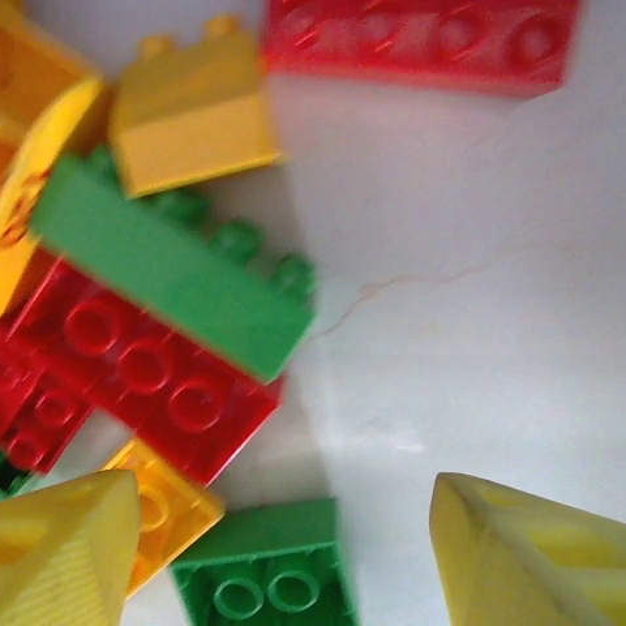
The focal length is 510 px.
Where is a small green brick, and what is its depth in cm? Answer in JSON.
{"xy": [264, 567], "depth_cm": 14.3}
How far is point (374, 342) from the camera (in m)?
0.142
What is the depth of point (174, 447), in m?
0.132
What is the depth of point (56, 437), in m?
0.137
